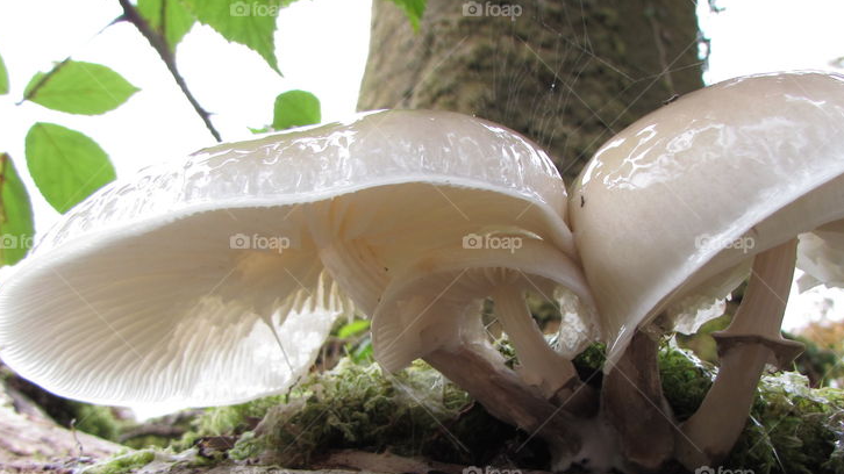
range to the mushroom stem located at column 743, row 359 (inches):
4.2
range to the cluster of mushrooms located at column 513, row 239 (inches):
4.0
